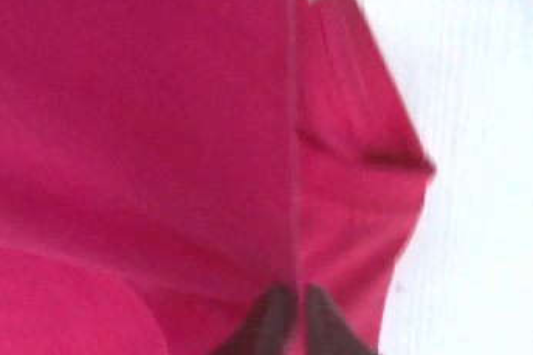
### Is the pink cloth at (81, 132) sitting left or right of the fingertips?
Left.

